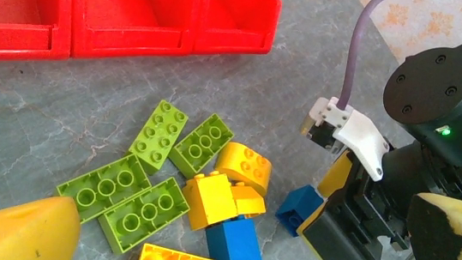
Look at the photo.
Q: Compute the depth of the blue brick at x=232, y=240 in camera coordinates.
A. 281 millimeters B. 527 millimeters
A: A
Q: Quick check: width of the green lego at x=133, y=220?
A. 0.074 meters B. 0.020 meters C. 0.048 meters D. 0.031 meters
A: D
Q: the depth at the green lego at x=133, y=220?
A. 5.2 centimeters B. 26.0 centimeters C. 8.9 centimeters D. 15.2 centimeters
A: B
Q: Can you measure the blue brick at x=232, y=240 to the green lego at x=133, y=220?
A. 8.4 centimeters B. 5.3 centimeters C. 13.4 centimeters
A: A
